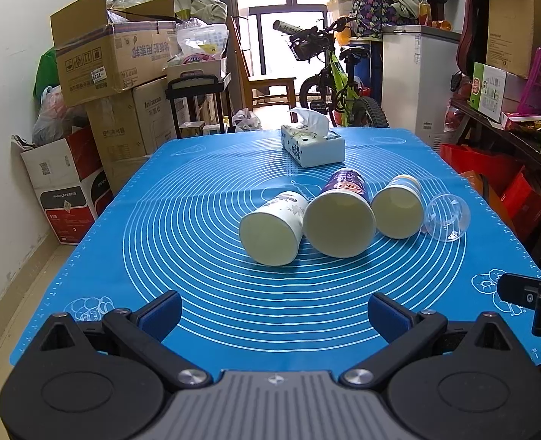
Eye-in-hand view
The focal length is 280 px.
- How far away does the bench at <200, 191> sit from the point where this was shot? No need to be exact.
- It's about 0.48 metres away.
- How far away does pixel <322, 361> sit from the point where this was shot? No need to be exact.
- It's about 0.22 metres away.
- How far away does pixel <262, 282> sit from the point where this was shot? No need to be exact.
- It's about 0.30 metres away.
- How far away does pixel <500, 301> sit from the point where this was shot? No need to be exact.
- It's about 0.23 metres away.
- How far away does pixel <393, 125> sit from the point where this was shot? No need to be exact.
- It's about 1.71 metres away.
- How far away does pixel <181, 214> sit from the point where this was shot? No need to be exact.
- It's about 0.42 metres away.
